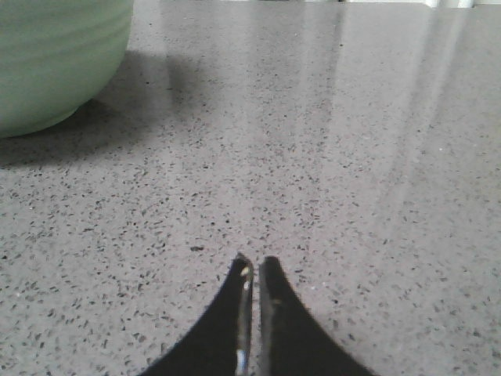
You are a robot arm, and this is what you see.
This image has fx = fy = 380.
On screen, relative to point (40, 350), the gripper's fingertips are higher.
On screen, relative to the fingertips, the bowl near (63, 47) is higher.
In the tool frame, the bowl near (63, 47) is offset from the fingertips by 9.8 centimetres left, 6.5 centimetres up and 11.5 centimetres forward.
